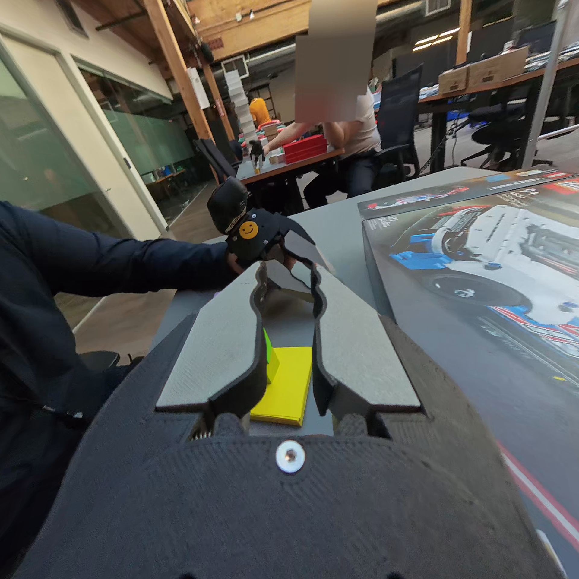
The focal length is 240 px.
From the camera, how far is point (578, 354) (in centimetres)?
13.4

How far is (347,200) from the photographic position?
2.173 ft

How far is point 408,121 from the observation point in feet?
5.414

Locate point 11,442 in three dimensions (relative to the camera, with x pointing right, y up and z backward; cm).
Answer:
(-34.7, -19.0, -30.3)

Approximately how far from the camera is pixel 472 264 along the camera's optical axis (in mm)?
218

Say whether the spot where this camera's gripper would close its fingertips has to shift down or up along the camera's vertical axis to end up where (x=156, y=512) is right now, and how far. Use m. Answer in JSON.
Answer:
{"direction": "down", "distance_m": 0.053}

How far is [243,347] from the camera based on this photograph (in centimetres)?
8.0

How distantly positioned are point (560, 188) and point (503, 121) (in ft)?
9.487

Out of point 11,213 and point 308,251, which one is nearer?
point 308,251

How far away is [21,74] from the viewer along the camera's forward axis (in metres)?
2.300

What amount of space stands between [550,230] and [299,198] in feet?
5.457

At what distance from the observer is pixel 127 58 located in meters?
4.556

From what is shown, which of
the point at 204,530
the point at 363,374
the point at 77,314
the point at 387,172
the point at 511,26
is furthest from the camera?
the point at 511,26

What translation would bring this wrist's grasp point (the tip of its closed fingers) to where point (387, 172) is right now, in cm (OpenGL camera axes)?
(69.3, 81.5, -156.7)

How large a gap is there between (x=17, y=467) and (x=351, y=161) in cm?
198.0

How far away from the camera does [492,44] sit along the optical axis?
469.6cm

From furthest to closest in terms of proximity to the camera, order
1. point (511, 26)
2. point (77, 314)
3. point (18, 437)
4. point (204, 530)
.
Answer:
point (511, 26), point (77, 314), point (18, 437), point (204, 530)

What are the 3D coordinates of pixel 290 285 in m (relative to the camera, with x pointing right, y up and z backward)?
(0.002, 0.005, -0.305)

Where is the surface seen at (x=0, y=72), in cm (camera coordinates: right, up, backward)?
(-266.7, 200.3, -223.9)

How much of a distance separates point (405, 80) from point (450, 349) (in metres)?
2.200

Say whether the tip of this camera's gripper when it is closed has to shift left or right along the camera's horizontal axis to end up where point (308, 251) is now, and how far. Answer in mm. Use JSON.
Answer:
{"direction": "right", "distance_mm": 25}

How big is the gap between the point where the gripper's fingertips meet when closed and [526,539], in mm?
131

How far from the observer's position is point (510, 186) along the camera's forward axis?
1.046 ft

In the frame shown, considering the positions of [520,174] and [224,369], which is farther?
[520,174]

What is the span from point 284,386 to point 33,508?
1.259 feet

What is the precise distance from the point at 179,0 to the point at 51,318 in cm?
691.6

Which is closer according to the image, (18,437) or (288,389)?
(288,389)
